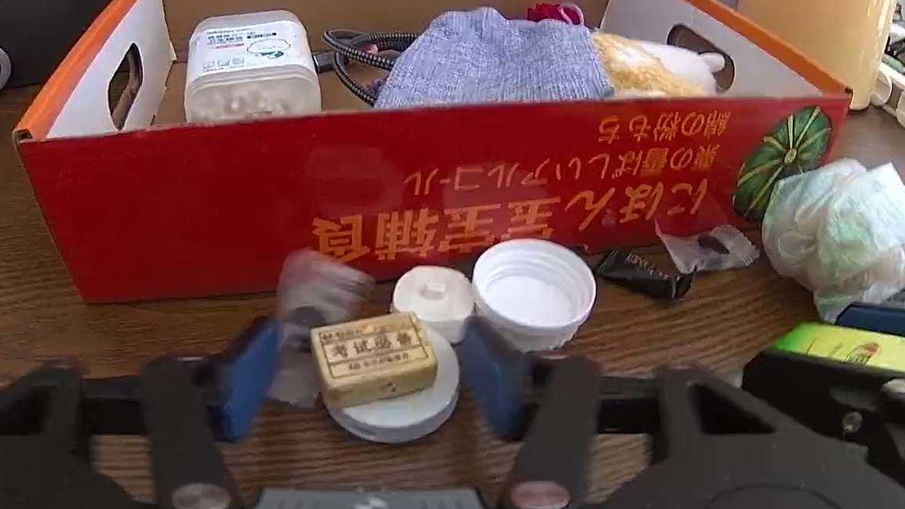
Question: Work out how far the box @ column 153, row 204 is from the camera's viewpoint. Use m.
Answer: Somewhere near 0.167 m.

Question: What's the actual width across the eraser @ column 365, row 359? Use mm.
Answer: Somewhere near 32 mm.

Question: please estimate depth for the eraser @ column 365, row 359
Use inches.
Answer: The depth is 6.0 in.

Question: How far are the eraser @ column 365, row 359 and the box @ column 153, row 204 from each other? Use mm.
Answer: Around 78 mm.

